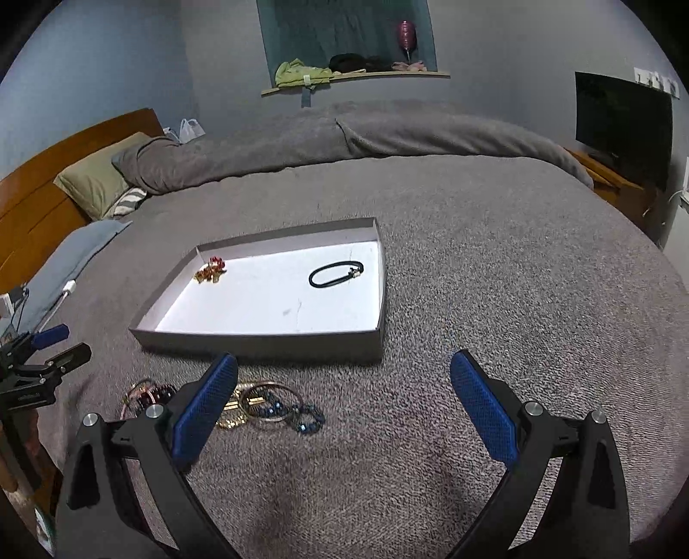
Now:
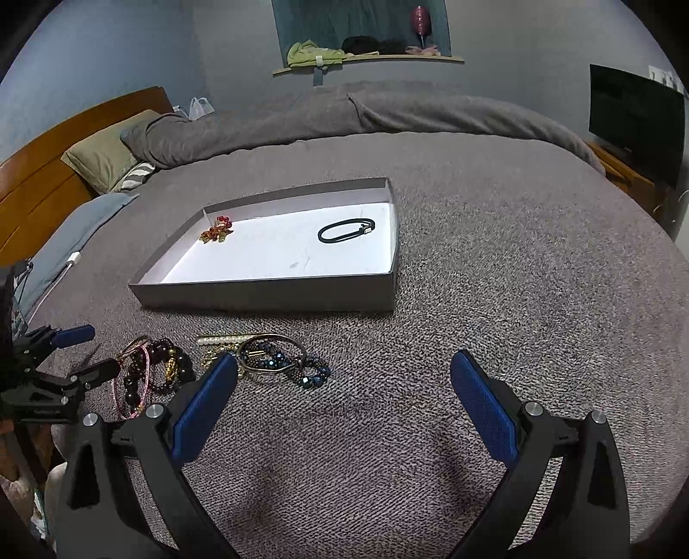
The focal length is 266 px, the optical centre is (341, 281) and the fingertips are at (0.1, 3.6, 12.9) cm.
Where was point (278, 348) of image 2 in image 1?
[277, 396]
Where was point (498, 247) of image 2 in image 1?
[483, 286]
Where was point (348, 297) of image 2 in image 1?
[339, 348]
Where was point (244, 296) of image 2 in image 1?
[242, 347]
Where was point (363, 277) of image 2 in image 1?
[352, 334]
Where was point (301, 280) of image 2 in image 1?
[295, 336]
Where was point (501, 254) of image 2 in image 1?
[485, 293]
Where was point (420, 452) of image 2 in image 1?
[408, 486]
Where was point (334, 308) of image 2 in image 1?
[327, 357]
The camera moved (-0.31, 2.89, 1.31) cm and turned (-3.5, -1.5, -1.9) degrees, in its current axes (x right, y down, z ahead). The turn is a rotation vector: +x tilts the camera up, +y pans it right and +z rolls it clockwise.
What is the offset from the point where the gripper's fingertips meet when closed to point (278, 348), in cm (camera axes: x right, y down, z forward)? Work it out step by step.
Same point in image 1: (277, 396)
Lens distortion: too large to triangulate
Depth ≈ 18.9 cm
Right of the camera ≈ -4.6 cm
Down from the camera ≈ 4.9 cm
Offset = (right, down, depth) − fingertips = (-4.6, 4.9, 18.9) − (0.1, 3.6, 12.9) = (-4.7, 1.3, 6.0) cm
Between the fingers? no
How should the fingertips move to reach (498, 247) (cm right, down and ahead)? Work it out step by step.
Same point in image 1: (483, 286)
Lens distortion: too large to triangulate
Depth ≈ 23.2 cm
Right of the camera ≈ 15.7 cm
Down from the camera ≈ -3.4 cm
Offset = (right, down, depth) − fingertips = (15.7, -3.4, 23.2) − (0.1, 3.6, 12.9) = (15.6, -7.0, 10.3) cm
Between the fingers? no
